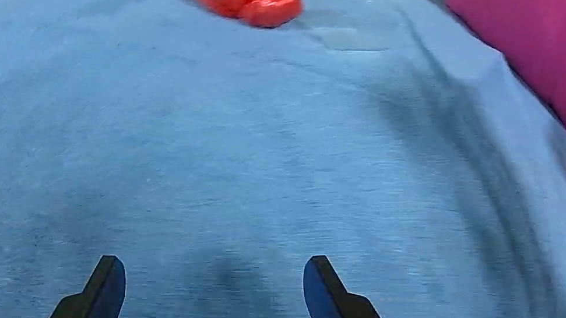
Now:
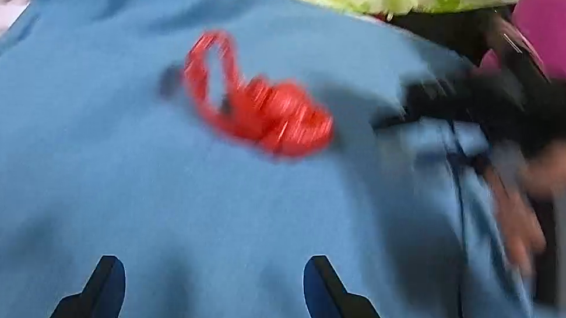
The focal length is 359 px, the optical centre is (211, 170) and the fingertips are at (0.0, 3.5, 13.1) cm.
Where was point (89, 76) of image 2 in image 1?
out of view
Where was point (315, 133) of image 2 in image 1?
[284, 3]
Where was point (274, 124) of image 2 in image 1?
out of view
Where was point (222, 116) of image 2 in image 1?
out of view
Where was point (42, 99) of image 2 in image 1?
out of view
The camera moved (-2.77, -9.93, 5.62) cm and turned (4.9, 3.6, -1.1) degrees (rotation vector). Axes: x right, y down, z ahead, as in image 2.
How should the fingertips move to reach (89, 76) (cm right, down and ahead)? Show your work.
Match in image 1: out of view, so can't triangulate
Estimated depth: about 30.9 cm
Right of the camera: about -11.3 cm
Down from the camera: about -8.7 cm
From the fingertips = (right, down, depth) - fingertips = (-11.3, -8.7, 30.9) - (0.0, 3.5, 13.1) = (-11.3, -12.2, 17.8) cm
Between the fingers? no
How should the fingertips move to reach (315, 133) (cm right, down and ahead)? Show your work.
Match in image 1: (284, 3)
Lens distortion: too large to triangulate
Estimated depth: about 26.2 cm
Right of the camera: about 7.8 cm
Down from the camera: about -2.8 cm
From the fingertips = (right, down, depth) - fingertips = (7.8, -2.8, 26.2) - (0.0, 3.5, 13.1) = (7.8, -6.3, 13.1) cm
Between the fingers? no
